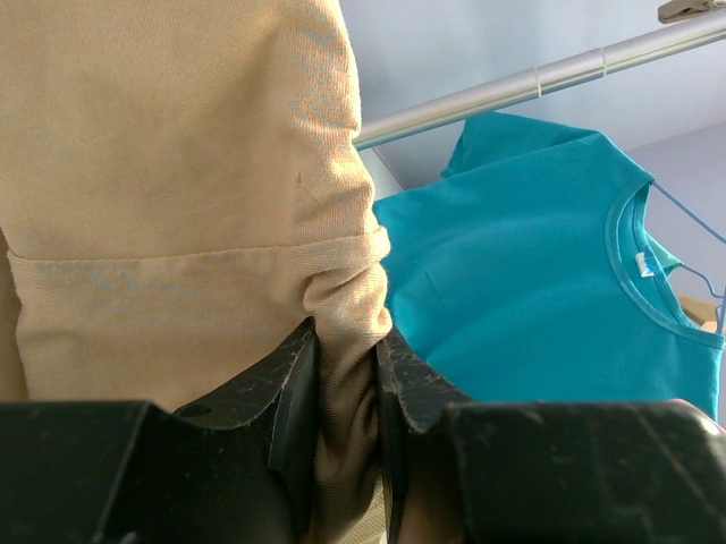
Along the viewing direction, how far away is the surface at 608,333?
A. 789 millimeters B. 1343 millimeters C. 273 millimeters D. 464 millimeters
D.
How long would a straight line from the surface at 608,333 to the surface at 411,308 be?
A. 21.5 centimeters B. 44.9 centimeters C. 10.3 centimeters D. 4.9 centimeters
A.
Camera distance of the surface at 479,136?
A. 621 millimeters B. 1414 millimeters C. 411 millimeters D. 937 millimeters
A.
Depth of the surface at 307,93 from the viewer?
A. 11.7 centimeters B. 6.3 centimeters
A.
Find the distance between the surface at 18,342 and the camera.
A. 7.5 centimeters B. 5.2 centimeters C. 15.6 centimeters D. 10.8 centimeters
C.
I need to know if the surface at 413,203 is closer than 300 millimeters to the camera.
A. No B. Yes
A.
